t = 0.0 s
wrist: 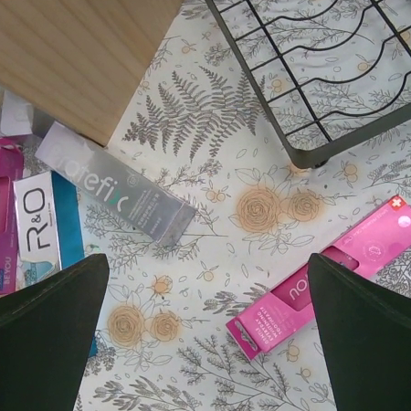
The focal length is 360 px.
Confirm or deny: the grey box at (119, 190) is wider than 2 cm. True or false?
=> true
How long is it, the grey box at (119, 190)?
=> 17.1 cm
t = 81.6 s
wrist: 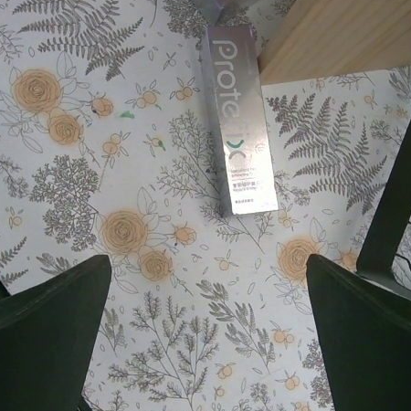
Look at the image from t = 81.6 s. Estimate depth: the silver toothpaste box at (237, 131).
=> 31.2 cm
